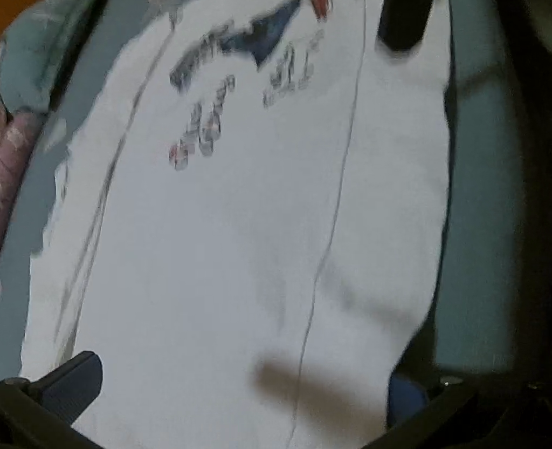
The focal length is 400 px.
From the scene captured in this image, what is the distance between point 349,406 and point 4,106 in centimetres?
110.6

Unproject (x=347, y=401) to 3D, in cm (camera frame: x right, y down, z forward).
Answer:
(2.9, 6.8, 14.4)

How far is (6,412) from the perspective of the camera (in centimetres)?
6.7

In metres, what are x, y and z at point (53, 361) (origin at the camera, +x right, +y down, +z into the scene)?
(-0.220, 0.134, 0.338)

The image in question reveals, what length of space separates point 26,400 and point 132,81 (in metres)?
0.44

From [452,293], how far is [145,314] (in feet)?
0.65

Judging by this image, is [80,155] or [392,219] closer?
[392,219]

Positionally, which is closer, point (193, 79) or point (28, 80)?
point (193, 79)

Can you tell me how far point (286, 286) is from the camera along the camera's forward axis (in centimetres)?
18.6

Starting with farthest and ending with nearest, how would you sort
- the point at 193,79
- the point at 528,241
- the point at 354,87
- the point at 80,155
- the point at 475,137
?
1. the point at 80,155
2. the point at 193,79
3. the point at 354,87
4. the point at 475,137
5. the point at 528,241

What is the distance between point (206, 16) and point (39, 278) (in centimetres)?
38.0

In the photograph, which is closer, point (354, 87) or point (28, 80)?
point (354, 87)

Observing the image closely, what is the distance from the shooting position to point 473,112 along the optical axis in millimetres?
151

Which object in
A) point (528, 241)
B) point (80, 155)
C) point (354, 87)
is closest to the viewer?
point (528, 241)

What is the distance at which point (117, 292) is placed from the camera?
0.29 metres

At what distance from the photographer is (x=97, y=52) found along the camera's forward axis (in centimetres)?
71.9

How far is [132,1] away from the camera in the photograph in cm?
67.6

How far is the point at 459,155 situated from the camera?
0.493 feet

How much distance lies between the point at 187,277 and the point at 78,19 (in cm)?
94.5

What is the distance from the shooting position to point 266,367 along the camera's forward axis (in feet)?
0.58

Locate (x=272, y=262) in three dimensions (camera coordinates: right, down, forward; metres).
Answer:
(-0.002, 0.018, 0.197)

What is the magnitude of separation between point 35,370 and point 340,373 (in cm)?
38.2

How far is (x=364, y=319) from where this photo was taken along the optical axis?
0.504ft
